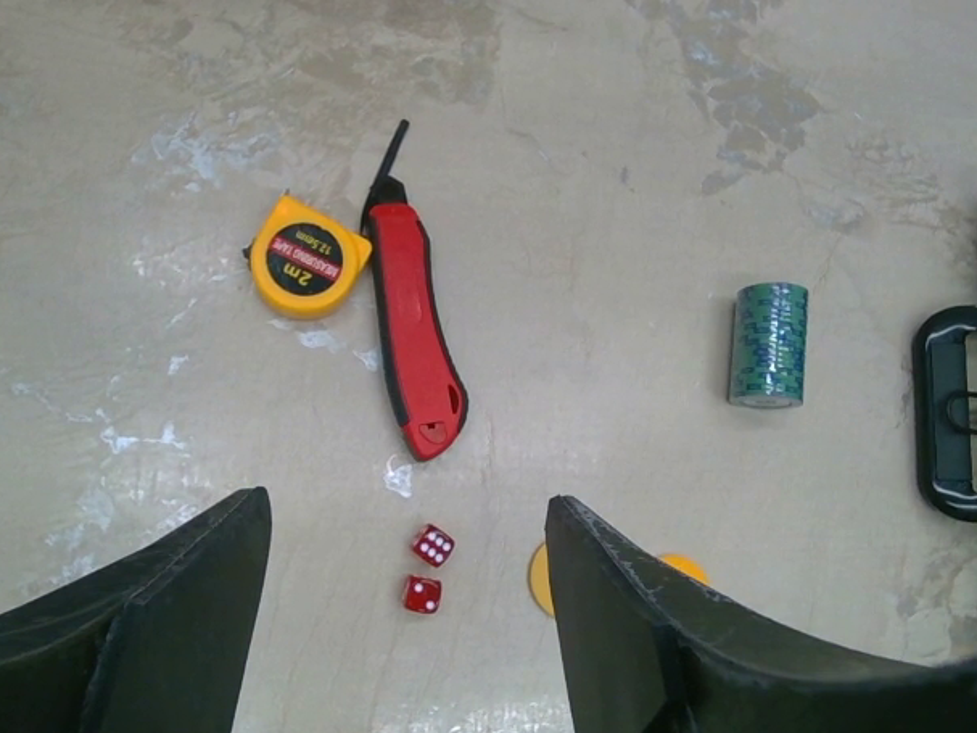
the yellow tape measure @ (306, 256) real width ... 5.6 centimeters
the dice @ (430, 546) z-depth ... 36.7 centimeters
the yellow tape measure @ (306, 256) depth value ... 36.8 centimeters
